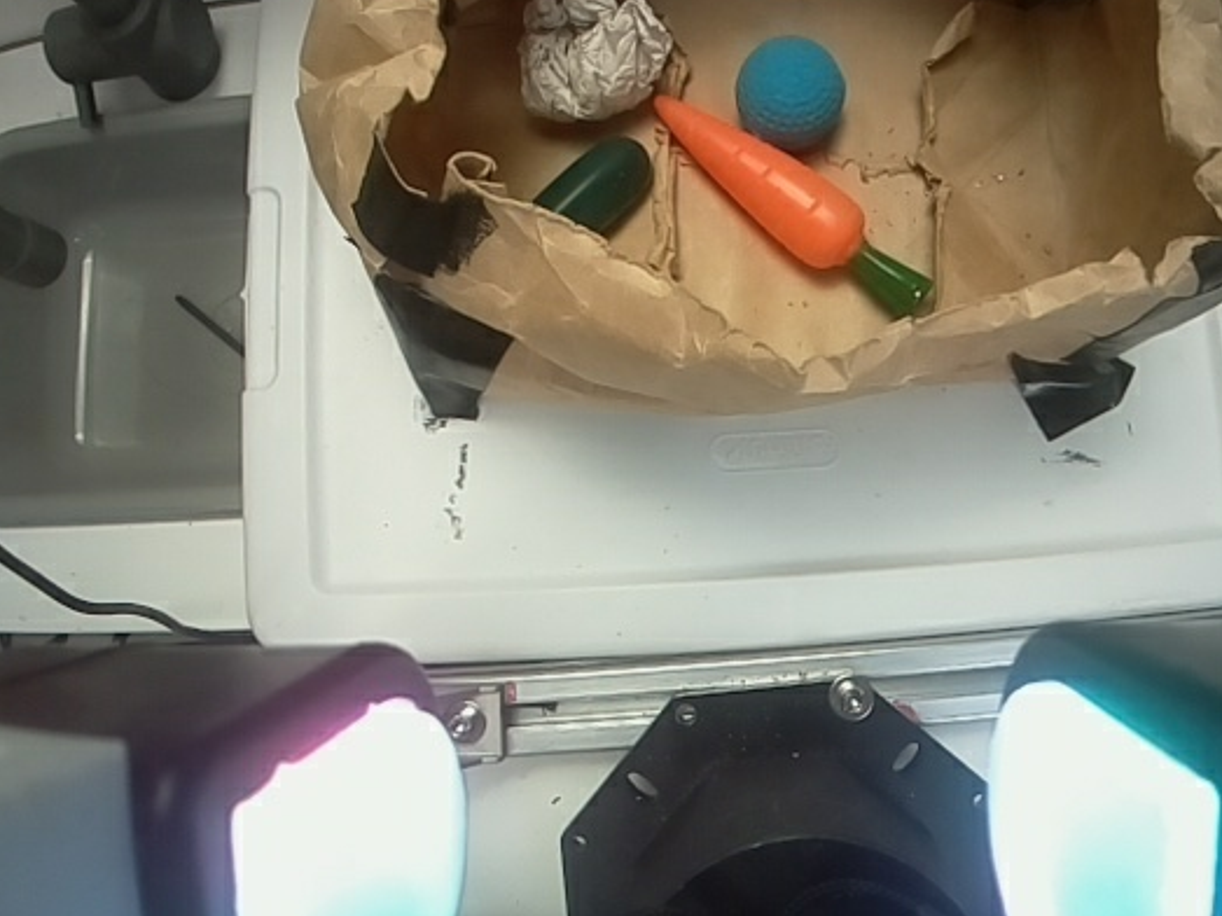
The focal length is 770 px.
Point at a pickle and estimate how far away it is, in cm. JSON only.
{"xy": [596, 183], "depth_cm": 28.3}
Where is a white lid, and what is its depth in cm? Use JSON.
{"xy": [776, 505], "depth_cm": 28.9}
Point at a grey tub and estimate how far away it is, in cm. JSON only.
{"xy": [101, 321], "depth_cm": 30.6}
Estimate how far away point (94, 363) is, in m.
0.30
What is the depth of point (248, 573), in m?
0.29
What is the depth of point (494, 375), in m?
0.23
